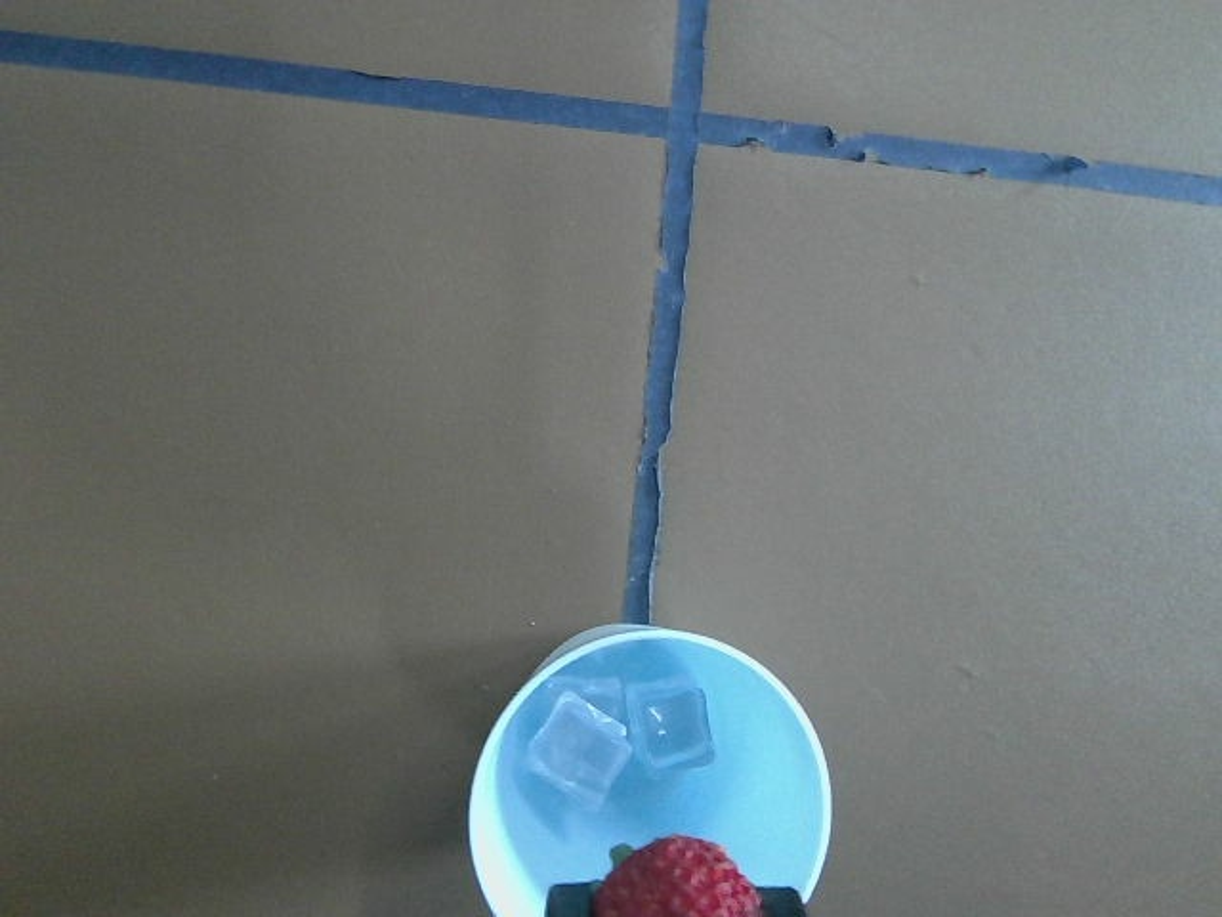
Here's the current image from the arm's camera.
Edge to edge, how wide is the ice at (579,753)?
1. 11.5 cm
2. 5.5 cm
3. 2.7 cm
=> 3. 2.7 cm
